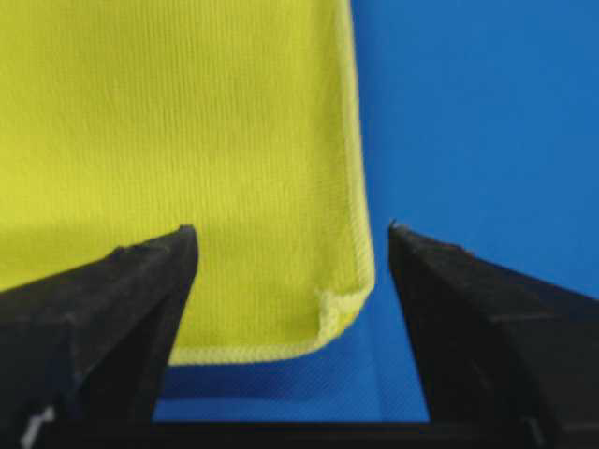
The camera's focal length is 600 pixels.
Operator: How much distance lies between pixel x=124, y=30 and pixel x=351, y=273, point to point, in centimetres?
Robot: 11.4 cm
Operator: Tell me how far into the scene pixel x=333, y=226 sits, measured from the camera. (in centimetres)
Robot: 19.8 cm
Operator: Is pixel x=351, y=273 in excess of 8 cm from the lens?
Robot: yes
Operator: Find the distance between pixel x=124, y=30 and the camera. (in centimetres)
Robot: 20.4 cm
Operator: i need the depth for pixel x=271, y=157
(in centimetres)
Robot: 20.6 cm
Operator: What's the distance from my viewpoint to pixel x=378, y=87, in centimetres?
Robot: 21.9 cm
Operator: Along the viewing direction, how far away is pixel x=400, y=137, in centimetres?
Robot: 21.7 cm
